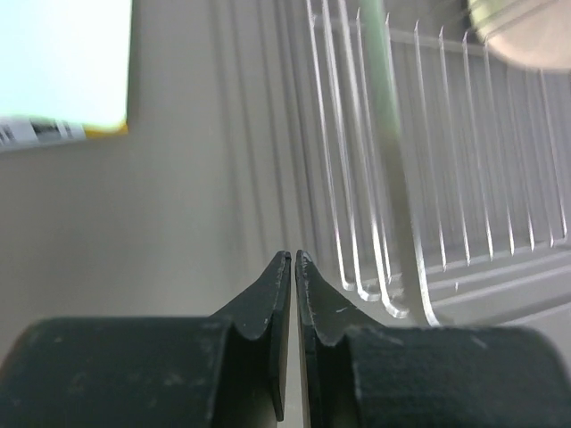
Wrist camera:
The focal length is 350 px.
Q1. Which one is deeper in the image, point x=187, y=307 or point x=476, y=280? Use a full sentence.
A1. Between point x=187, y=307 and point x=476, y=280, the one that lies farther from the camera is point x=476, y=280.

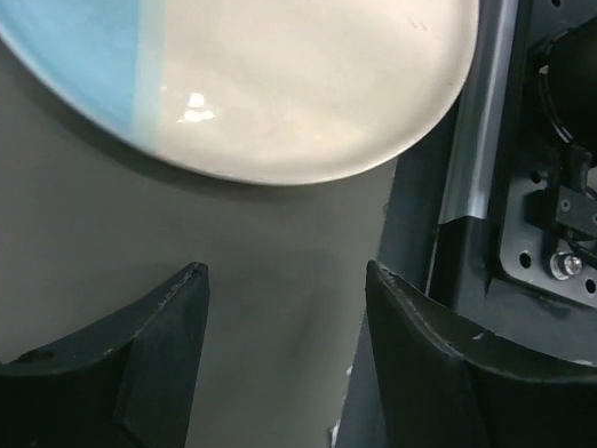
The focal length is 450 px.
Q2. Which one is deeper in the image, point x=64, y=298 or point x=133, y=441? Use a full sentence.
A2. Between point x=64, y=298 and point x=133, y=441, the one that lies farther from the camera is point x=64, y=298.

